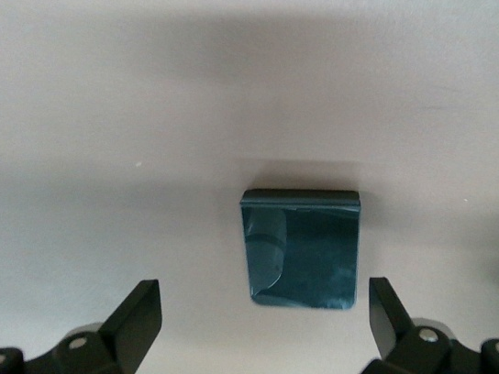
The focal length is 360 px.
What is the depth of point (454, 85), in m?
0.187
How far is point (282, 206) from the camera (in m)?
0.213
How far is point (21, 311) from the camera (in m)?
0.300
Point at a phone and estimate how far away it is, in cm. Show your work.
Position in the image: (301, 250)
Edges: (244, 247), (356, 250)
Span in the image = √((356 − 244)² + (250 − 247)²) = 112 px
True span ≈ 7.1 cm
Depth = focal length × true span ÷ span in the image = 360 × 7.1 ÷ 112 = 22.8 cm
